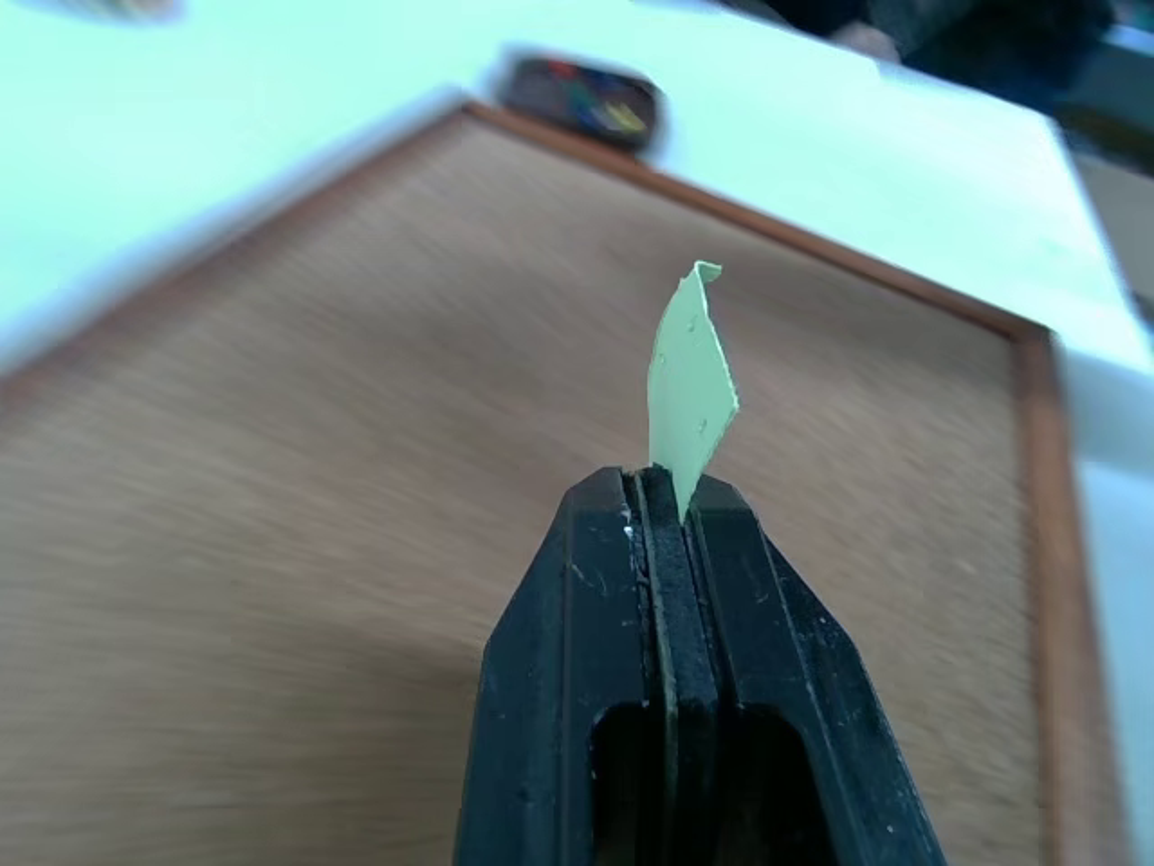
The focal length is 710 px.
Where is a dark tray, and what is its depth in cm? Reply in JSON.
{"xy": [581, 96], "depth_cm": 37.9}
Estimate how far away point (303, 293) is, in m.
0.227
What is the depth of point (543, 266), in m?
0.265
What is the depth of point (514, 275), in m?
0.256
